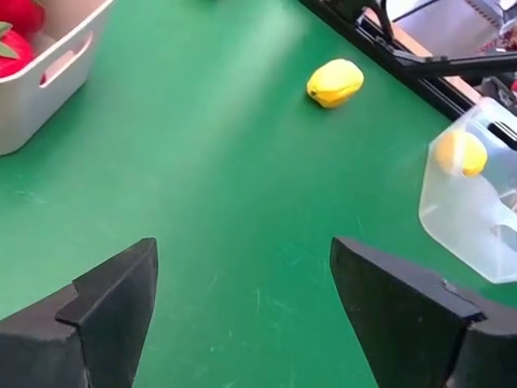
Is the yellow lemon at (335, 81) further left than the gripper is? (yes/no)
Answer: no
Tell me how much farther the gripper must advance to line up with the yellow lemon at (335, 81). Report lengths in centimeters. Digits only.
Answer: 31.7
